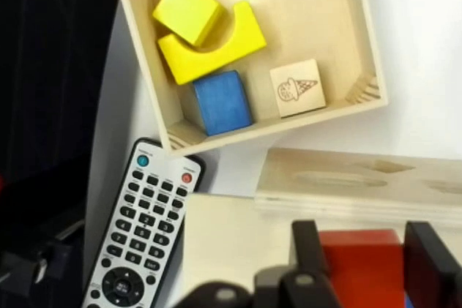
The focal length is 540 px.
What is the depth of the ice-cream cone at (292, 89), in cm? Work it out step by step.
Actual size: about 2.9 cm
Edges: (276, 93), (321, 82)
Size in the image = sqrt((321 - 276)^2 + (93 - 82)^2) = 46 px
Distance from the camera = focal length * actual size / size in the image = 540 * 2.9 / 46 = 34.0 cm
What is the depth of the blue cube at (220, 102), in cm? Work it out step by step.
Actual size: about 3.4 cm
Edges: (196, 109), (246, 96)
Size in the image = sqrt((246 - 196)^2 + (109 - 96)^2) = 52 px
Distance from the camera = focal length * actual size / size in the image = 540 * 3.4 / 52 = 35.3 cm
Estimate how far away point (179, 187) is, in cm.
36.0
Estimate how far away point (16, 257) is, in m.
0.29
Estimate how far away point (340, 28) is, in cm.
34.6
